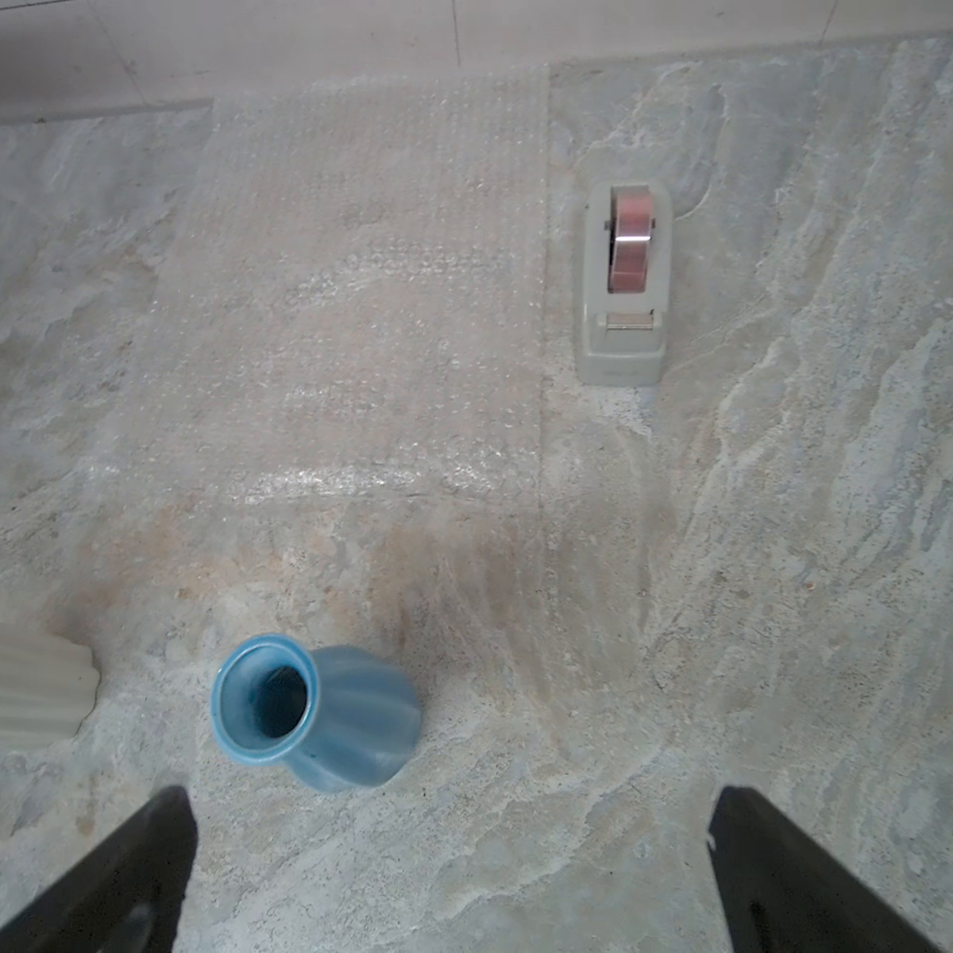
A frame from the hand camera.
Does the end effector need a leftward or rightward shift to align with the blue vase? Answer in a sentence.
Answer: For the blue vase, it's left.
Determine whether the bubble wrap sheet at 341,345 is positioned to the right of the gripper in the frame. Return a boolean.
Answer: False
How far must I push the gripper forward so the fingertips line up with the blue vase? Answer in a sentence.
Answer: It's 7.5 centimeters.
